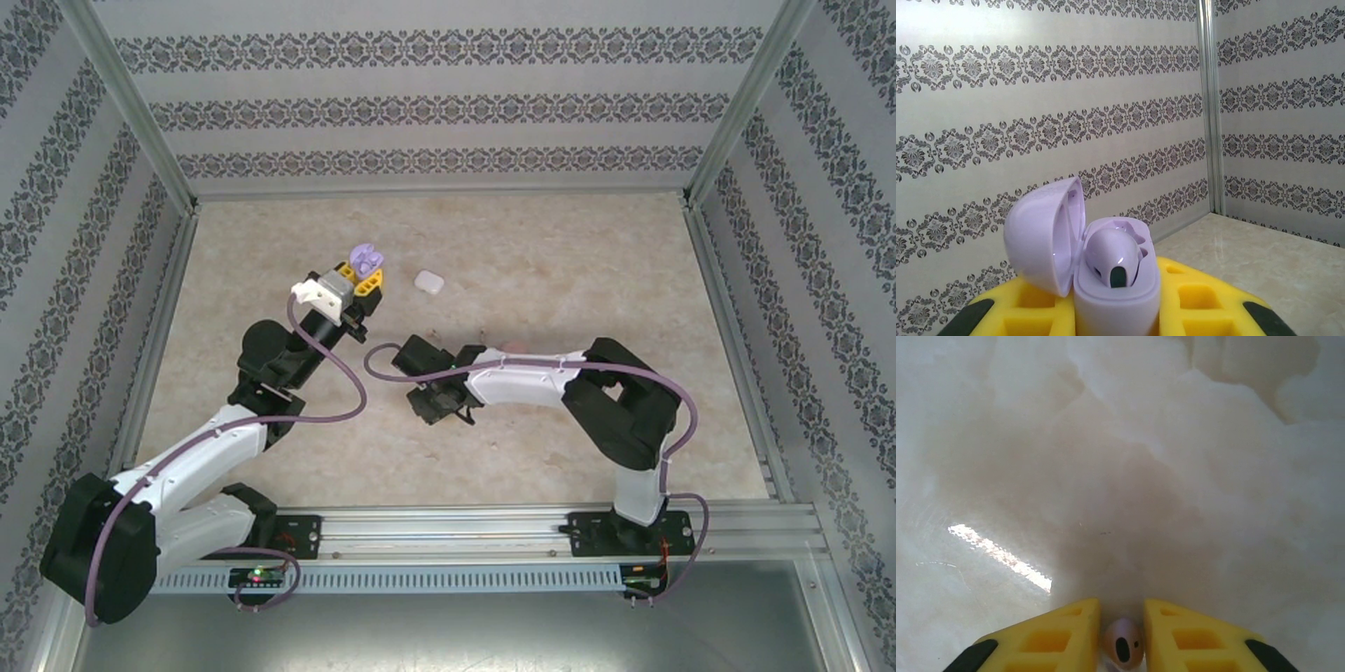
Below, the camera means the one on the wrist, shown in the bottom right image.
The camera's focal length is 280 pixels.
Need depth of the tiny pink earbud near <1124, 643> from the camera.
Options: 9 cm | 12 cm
9 cm
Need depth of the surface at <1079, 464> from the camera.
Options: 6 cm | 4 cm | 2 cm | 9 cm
9 cm
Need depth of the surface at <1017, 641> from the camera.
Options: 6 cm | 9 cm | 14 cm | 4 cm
6 cm
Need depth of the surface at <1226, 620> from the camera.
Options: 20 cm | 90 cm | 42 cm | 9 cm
9 cm
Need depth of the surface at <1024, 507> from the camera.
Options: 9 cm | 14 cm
9 cm
